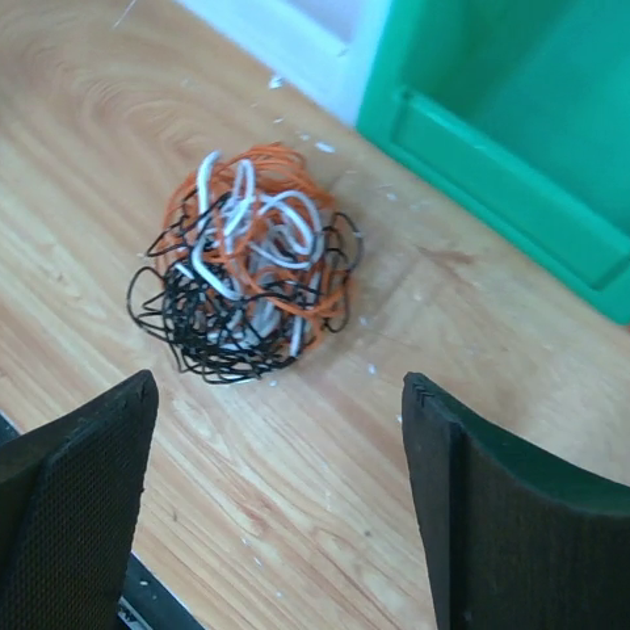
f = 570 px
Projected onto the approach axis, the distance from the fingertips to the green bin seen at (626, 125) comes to 0.112m.
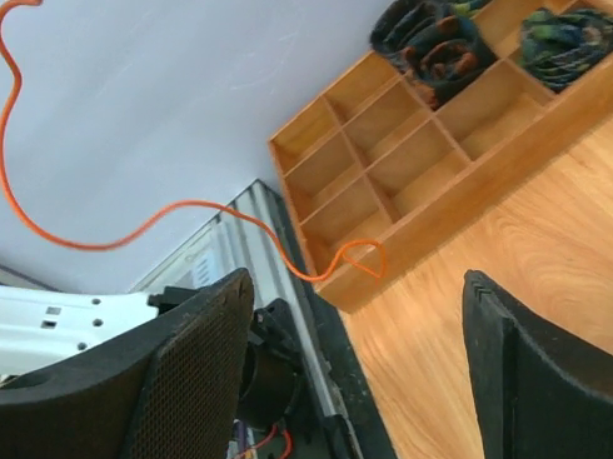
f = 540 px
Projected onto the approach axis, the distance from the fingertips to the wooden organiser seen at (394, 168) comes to 0.291m.
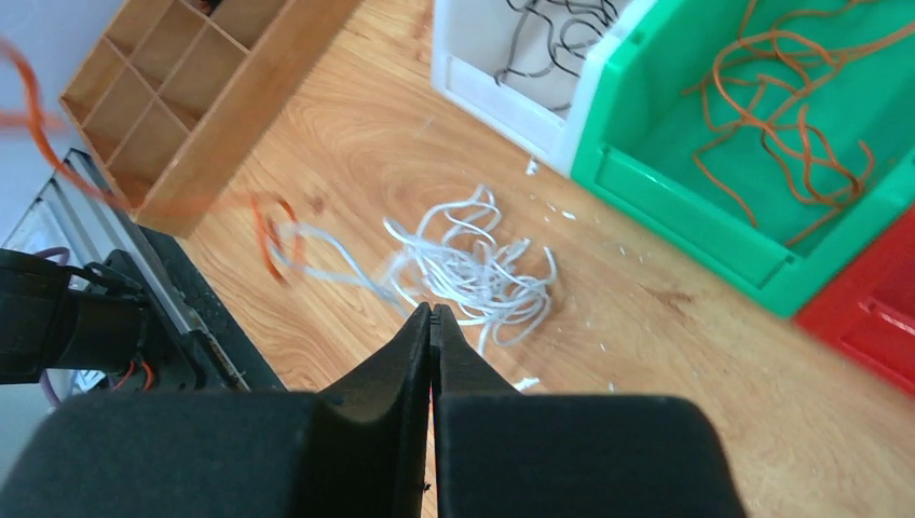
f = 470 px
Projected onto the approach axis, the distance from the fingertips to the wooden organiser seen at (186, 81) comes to 0.321m.
